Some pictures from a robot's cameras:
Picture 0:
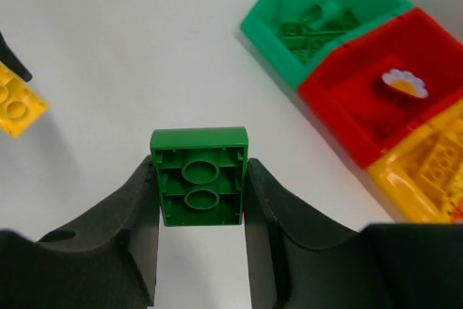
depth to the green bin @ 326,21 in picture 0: 0.533 metres
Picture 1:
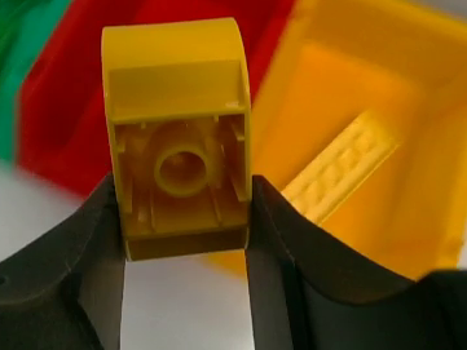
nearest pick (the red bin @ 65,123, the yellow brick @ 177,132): The yellow brick
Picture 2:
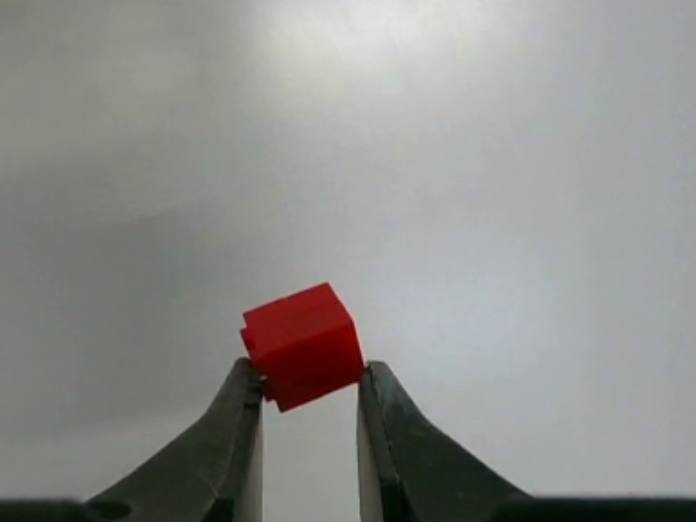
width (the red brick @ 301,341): 0.020 metres
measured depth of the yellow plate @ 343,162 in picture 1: 0.326 metres
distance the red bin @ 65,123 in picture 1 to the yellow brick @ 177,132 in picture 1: 0.231 metres
